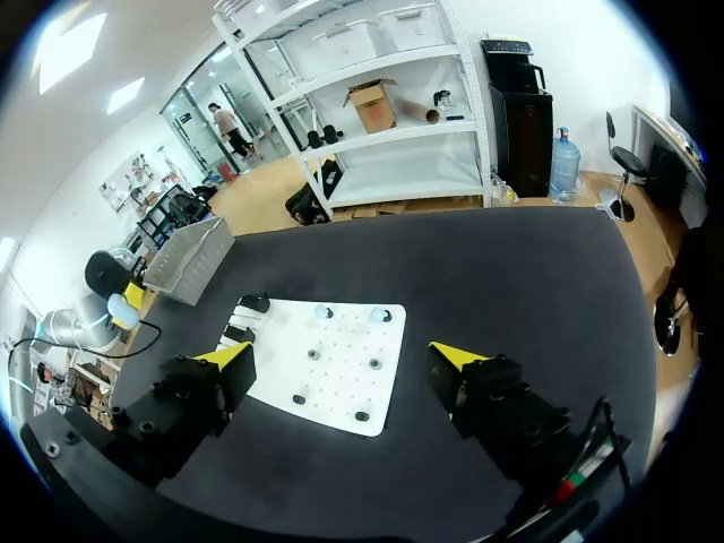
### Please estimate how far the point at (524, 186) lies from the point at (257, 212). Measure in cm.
Approx. 252.6 cm

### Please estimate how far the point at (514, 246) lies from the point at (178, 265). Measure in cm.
Approx. 92.0 cm

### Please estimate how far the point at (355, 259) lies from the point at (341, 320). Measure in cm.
Approx. 10.9 cm

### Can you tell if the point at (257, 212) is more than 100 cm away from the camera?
Yes

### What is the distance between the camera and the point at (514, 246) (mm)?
Approx. 277 mm

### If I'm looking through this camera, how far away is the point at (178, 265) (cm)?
Approx. 68.3 cm

